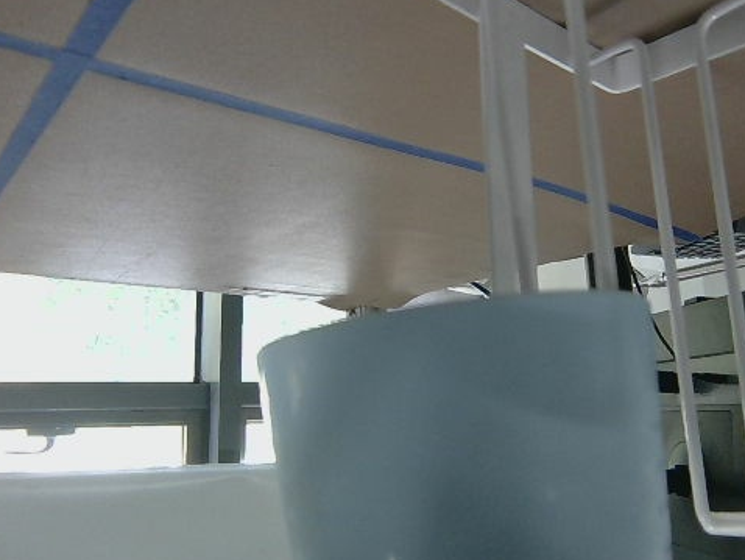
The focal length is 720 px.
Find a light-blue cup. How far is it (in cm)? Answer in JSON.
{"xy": [469, 446], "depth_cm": 9.2}
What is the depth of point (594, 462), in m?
0.095
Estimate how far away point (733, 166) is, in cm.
37.7
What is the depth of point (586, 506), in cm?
9.5
